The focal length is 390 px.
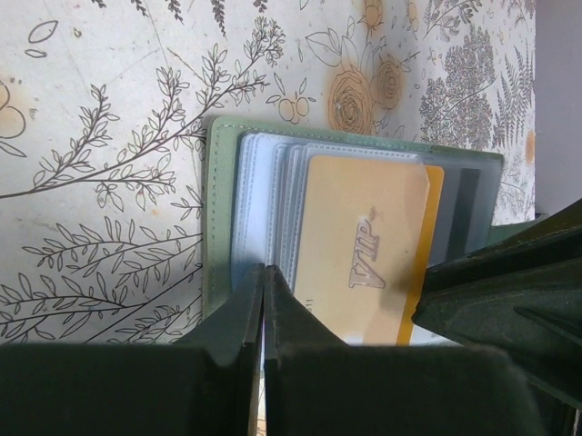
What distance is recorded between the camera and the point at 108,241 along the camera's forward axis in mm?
113

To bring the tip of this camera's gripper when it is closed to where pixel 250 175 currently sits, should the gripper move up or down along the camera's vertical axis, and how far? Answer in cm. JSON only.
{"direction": "up", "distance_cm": 3.5}

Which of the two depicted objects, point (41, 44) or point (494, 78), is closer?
point (41, 44)

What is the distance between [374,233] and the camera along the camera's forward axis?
155 mm

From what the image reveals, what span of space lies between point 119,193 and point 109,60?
0.038 metres

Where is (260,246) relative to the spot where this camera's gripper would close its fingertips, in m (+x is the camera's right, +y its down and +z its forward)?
(-0.001, -0.010, -0.002)

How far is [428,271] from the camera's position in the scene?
166 millimetres

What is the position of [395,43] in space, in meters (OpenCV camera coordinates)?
(0.059, -0.099, 0.224)

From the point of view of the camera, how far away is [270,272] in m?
0.130

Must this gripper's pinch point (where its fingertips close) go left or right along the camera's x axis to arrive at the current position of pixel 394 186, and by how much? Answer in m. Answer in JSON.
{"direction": "right", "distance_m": 0.050}

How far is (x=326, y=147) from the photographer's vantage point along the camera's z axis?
0.146 metres

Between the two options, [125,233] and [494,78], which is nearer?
[125,233]

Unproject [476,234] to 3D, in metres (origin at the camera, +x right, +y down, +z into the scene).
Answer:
(0.085, 0.008, 0.185)

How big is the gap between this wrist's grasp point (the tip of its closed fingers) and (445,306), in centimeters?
6.9

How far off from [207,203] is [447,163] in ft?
0.339

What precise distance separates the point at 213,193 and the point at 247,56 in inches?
2.13

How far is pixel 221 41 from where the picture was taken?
137mm

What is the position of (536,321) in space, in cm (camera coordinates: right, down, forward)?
(8.9, 3.8, 14.5)

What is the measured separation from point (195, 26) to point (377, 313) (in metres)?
0.128

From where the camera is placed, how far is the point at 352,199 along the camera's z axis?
15.0 cm

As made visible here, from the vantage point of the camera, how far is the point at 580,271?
137 millimetres

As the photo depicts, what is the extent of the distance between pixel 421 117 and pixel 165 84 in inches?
7.21

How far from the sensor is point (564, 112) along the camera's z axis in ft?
1.668

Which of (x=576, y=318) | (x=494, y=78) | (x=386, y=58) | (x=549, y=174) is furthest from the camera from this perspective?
(x=549, y=174)

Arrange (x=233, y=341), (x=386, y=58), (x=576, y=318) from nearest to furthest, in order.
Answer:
1. (x=233, y=341)
2. (x=576, y=318)
3. (x=386, y=58)

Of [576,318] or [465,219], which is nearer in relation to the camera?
[576,318]

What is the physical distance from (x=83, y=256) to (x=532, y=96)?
503 mm
